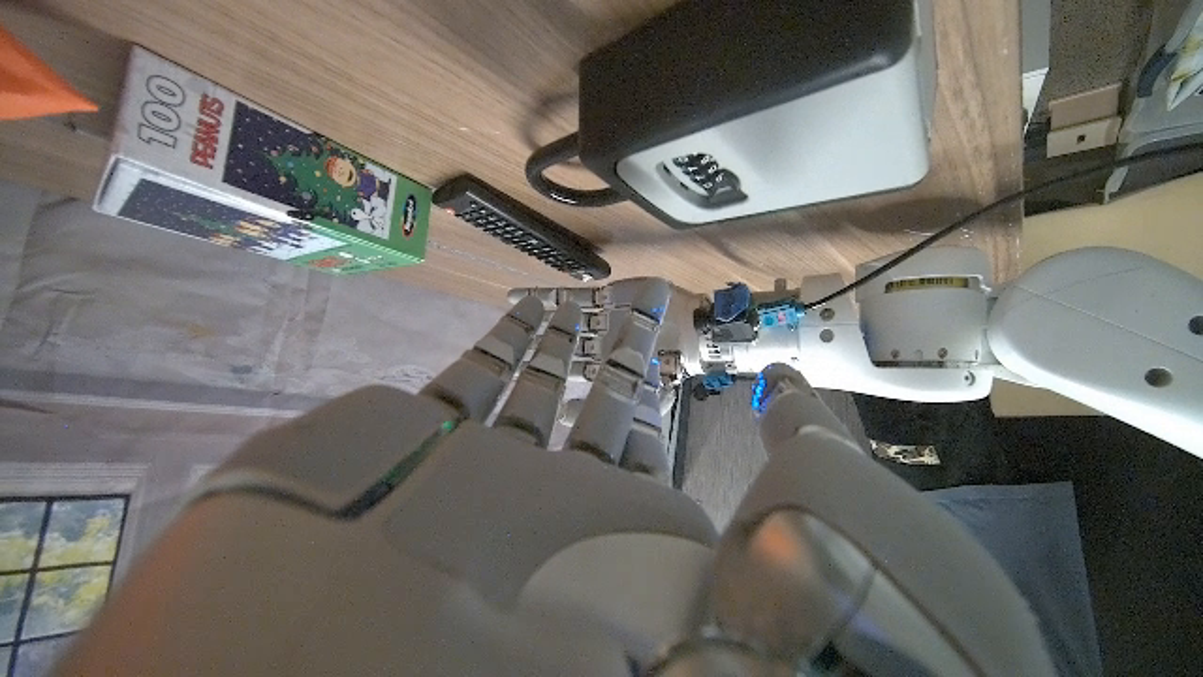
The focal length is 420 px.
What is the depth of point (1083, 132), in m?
1.829
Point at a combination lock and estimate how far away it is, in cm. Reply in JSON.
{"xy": [771, 104], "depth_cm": 13.5}
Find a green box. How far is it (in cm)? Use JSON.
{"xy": [264, 170], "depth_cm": 24.1}
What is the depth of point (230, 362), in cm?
54.3
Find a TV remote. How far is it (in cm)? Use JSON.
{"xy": [517, 230], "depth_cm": 33.7}
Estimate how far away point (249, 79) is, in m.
0.217
